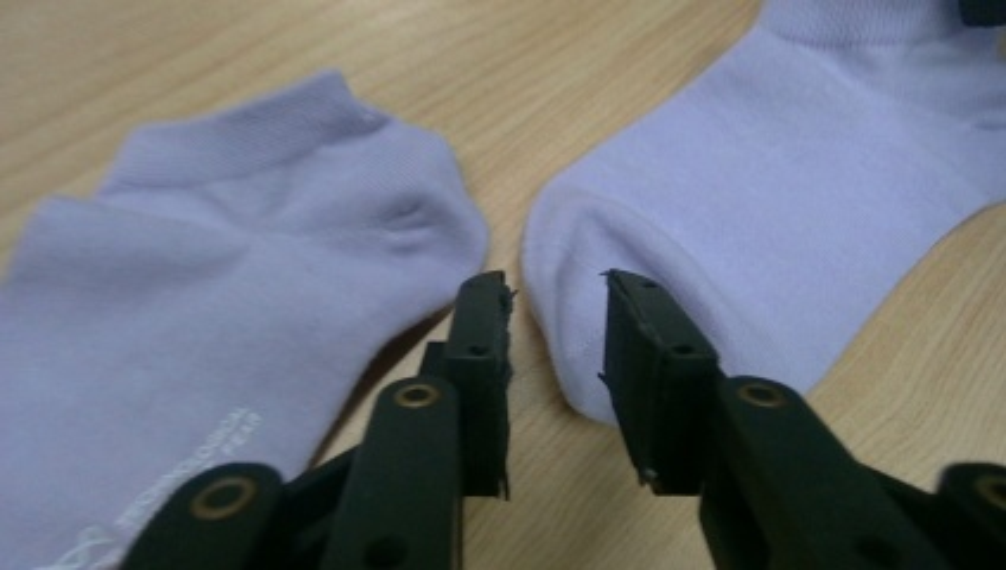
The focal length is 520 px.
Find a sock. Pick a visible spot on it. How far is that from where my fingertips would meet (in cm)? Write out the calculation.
Where the fingertips would meet: pixel (547, 319), depth ~ 11.4 cm
Sock: pixel (777, 193), depth ~ 14.8 cm
Forward = object depth - fingertip depth = 14.8 - 11.4 = 3.4 cm
Right of the fingertips ~ 7.0 cm
Down from the fingertips ~ -3.4 cm
Distance = sqrt(forward**2 + right**2 + down**2) = sqrt(3.4**2 + 7.0**2 + (-3.4)**2) = 8.5 cm
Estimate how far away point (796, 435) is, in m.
0.061
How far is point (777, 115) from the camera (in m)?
0.156
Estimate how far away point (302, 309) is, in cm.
12.1
